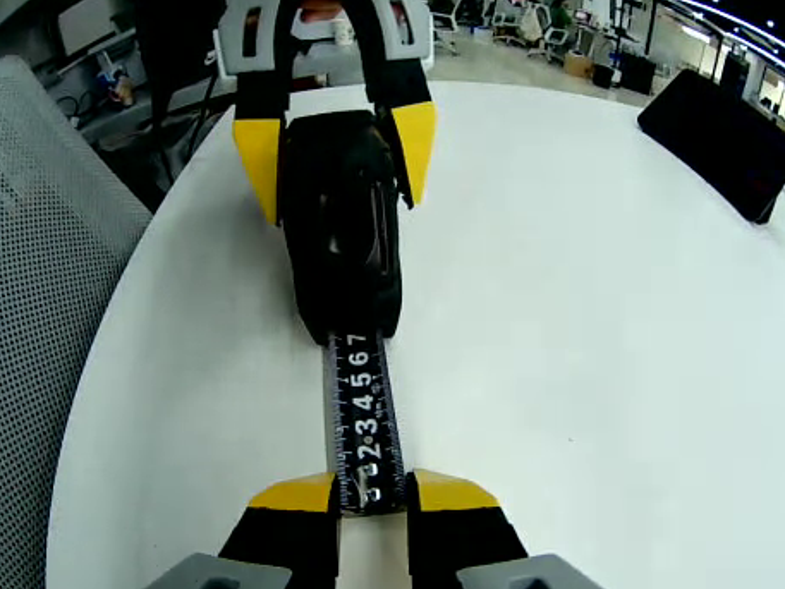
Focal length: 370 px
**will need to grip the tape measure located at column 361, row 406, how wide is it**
~0.9 inches.

